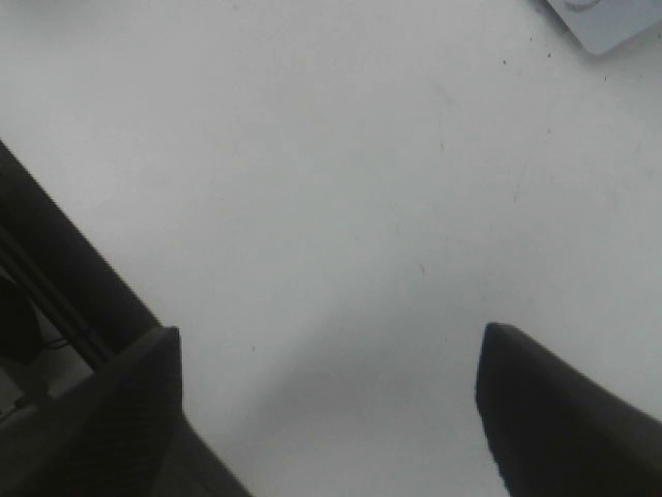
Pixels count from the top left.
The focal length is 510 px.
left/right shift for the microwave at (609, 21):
right by 17.1 cm
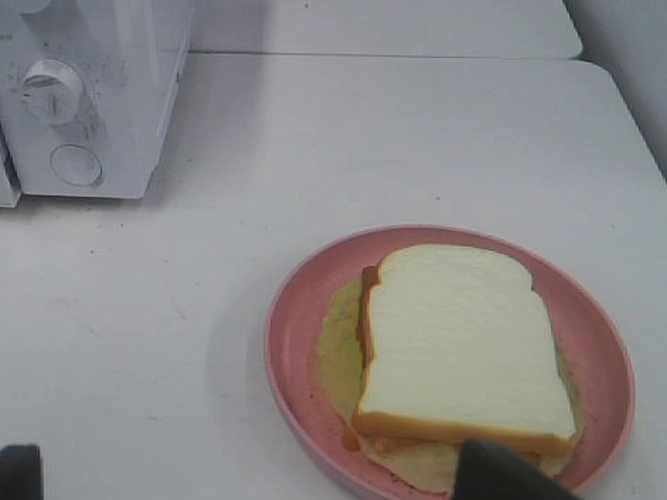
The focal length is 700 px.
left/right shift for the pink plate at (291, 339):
right by 3.4 cm
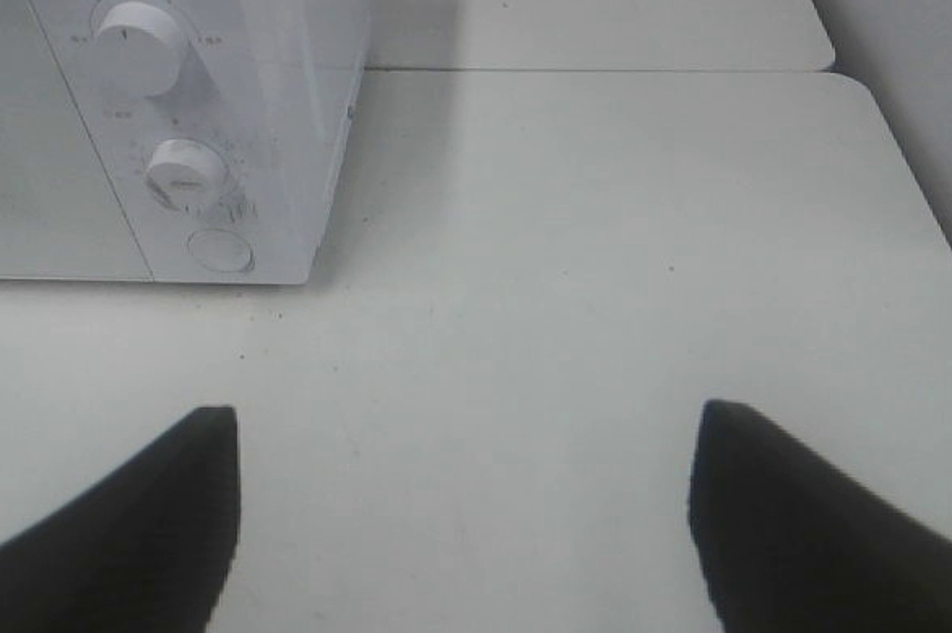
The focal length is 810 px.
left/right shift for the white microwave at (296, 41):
left by 8.4 cm
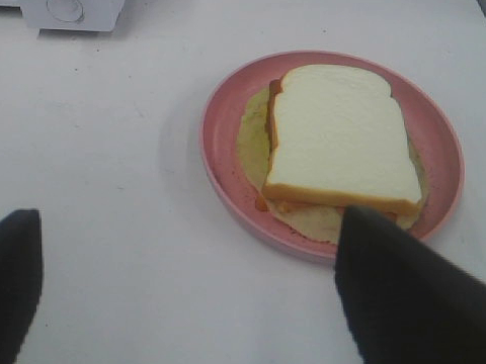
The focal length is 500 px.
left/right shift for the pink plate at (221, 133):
right by 3.4 cm
